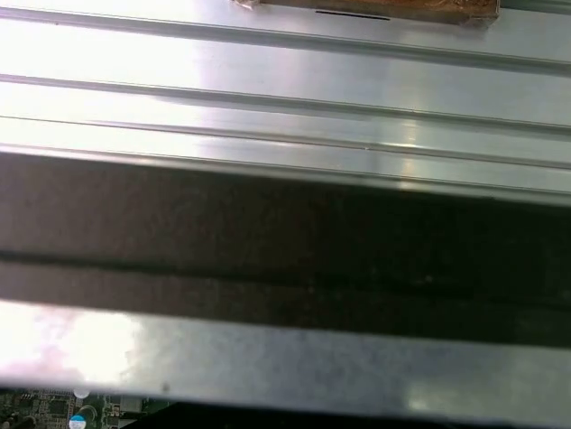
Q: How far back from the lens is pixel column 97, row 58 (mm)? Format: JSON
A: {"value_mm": 208}
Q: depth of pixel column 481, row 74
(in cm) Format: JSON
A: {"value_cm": 21.5}
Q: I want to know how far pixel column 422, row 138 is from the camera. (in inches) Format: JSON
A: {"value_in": 8.5}
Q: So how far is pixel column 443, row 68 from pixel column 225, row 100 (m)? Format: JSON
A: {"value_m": 0.132}
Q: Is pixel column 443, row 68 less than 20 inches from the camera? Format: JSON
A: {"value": true}
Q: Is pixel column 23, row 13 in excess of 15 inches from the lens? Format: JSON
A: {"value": false}
